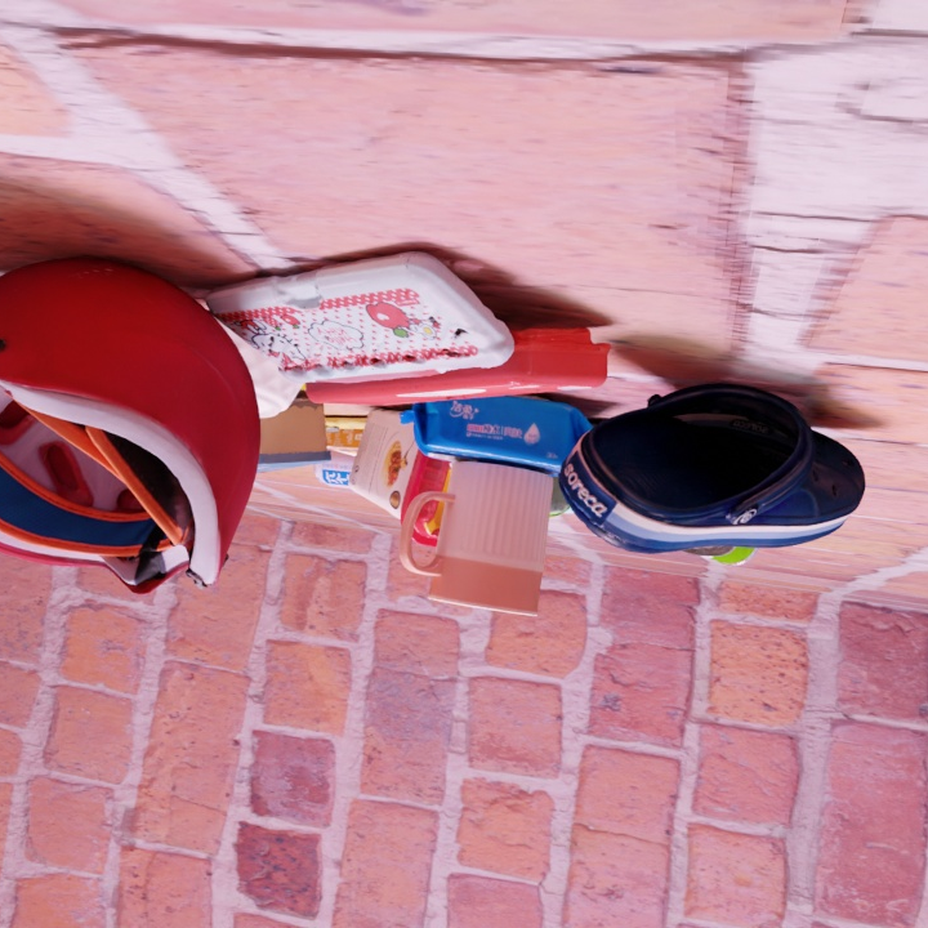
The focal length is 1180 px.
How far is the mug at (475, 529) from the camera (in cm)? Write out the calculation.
Edges: (475, 461), (475, 607)
Physical size ≈ 11.0 cm
Size in the image = 607 - 461 = 146 px
Distance = focal length · physical size / size in the image = 1180 · 11.0 / 146 = 88.9 cm
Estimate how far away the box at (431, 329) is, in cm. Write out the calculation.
Edges: (257, 372), (605, 344)
Physical size ≈ 19.5 cm
Size in the image = √((605 - 257)² + (372 - 344)²) = 349 px
Distance = focal length · physical size / size in the image = 1180 · 19.5 / 349 = 65.9 cm
